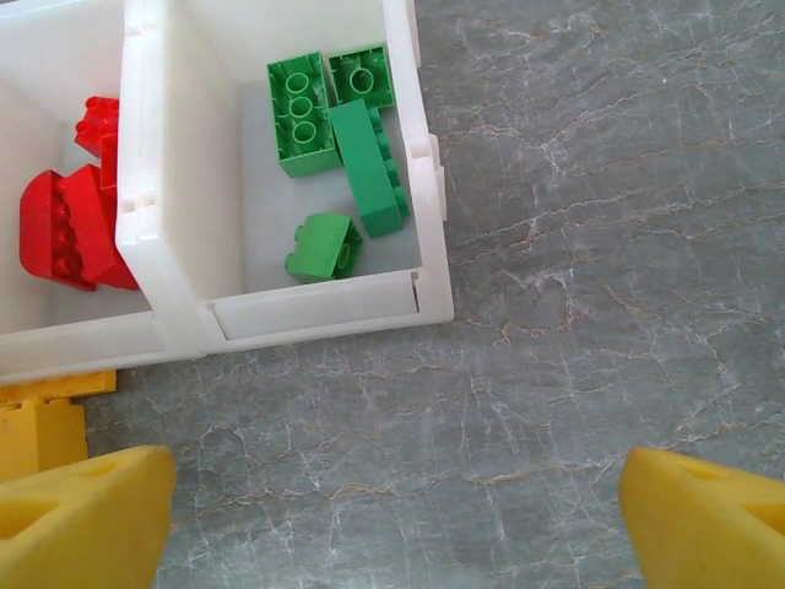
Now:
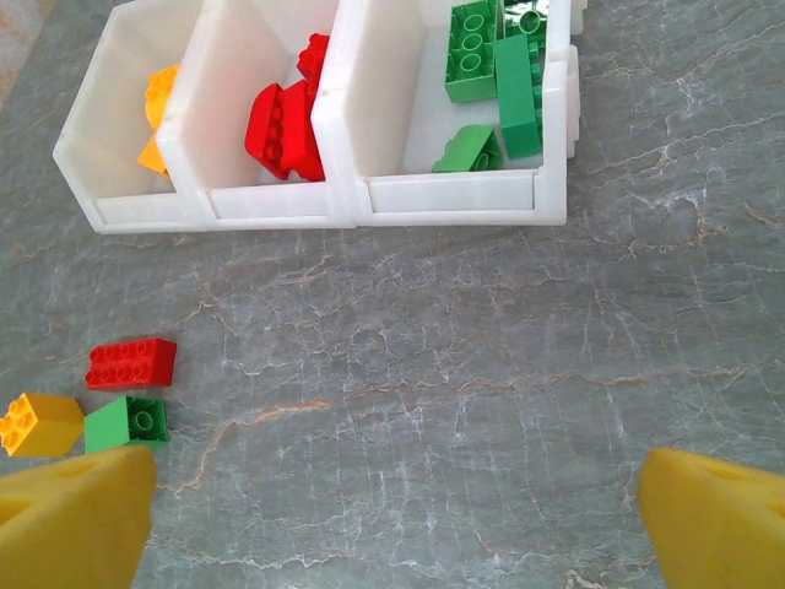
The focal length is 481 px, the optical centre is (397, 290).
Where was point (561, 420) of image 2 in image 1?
[442, 526]
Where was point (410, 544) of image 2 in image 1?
out of view
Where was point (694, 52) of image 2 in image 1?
[557, 116]
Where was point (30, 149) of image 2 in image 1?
out of view
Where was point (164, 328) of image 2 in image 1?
out of view
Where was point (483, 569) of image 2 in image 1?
out of view
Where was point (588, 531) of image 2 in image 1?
out of view
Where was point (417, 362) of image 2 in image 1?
[282, 467]
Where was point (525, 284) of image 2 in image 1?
[398, 371]
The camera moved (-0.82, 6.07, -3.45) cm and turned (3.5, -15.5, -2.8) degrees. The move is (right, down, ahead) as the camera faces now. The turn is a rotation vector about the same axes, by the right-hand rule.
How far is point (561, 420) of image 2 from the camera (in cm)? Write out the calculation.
Same point in image 1: (442, 526)
Lens distortion: small
Corrected for the turn = (442, 526) rotated by (-3.5, 15.5, 2.8) degrees = (570, 586)
Disparity in y = 586 − 420 = 166 px
Pixels from centre = 586 − 290 = 296 px
Depth = (focal length × move down − pixels from centre × move ahead) / disparity = (481 × 6.07 − 296 × (-3.45)) / 166 = (2919.67 − (-1021.2)) / 166 = 3940.87 / 166 = 23.7 cm
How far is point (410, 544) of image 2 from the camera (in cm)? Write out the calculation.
Same point in image 1: out of view, so can't triangulate
Estimated depth ≈ 24.4 cm
